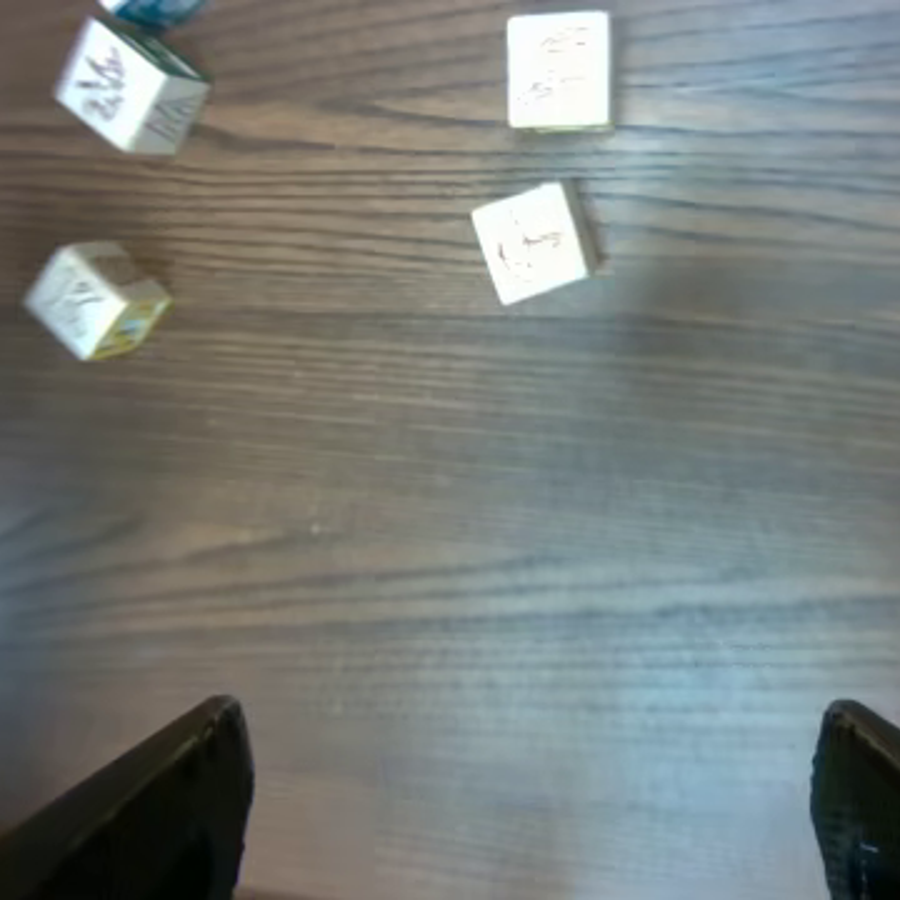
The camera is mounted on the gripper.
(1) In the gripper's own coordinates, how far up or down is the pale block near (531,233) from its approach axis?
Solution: Up 2.7 cm.
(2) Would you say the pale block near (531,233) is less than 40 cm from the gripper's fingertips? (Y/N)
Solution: Y.
